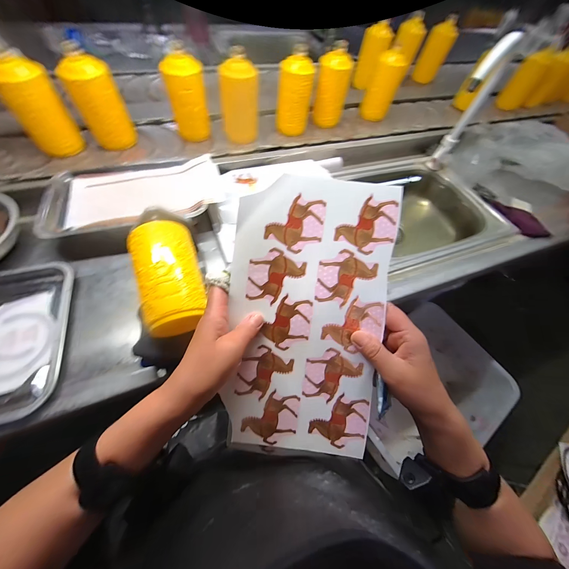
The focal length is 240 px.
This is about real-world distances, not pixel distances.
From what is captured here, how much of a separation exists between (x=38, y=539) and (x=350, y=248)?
0.36m

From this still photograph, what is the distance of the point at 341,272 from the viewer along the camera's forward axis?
27.2 centimetres

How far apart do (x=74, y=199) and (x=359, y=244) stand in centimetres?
60.4

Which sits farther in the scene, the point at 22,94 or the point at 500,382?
the point at 500,382

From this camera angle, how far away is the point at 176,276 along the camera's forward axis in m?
0.33

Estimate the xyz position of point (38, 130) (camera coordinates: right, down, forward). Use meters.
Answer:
(-0.557, -0.349, 0.543)

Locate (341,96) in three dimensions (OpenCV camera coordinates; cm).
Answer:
(17.3, -56.6, 72.3)

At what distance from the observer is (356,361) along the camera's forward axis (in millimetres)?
276

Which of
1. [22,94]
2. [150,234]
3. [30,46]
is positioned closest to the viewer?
[150,234]

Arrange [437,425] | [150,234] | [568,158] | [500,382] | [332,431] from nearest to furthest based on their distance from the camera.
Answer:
[437,425] < [332,431] < [150,234] < [568,158] < [500,382]

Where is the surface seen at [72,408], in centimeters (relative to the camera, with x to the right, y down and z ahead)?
(-30.8, 18.0, 34.8)

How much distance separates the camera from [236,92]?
1.969 feet

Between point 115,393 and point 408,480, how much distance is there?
0.41 m

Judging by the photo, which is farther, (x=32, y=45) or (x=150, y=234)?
(x=32, y=45)

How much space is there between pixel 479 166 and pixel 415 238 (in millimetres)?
281

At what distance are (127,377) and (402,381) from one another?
0.39m

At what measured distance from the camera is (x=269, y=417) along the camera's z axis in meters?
0.28

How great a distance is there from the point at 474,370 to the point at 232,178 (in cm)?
113.1

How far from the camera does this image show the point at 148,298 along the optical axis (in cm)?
32.1

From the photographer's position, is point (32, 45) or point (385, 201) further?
point (32, 45)

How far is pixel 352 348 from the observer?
10.81 inches

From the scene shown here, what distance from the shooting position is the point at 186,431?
1.227 ft

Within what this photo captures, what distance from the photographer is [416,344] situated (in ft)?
0.82
